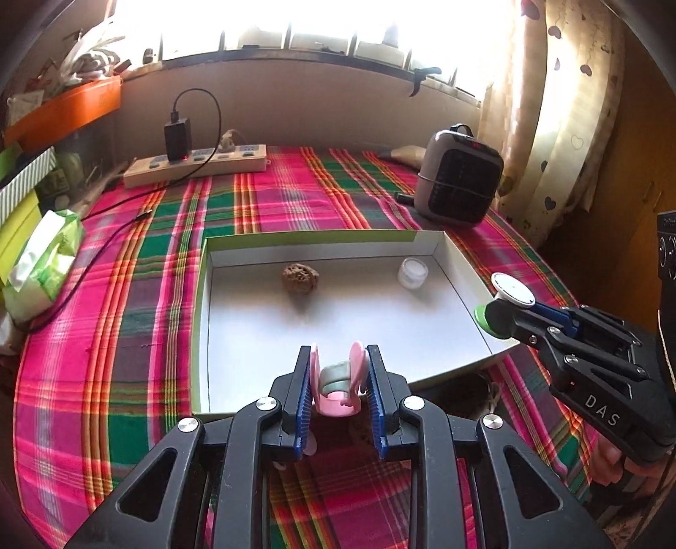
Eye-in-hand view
(1) How much farther off is the spot at (500, 402) than the spot at (317, 431) (cm)?
Solution: About 2.8 cm further away.
(2) Which is at less depth: the spot at (558, 265) or the spot at (348, 498)?
Solution: I'd say the spot at (348, 498).
(3) How far does the camera sit from the spot at (527, 225) (cm)?
Solution: The spot at (527, 225) sits about 76.6 cm away.
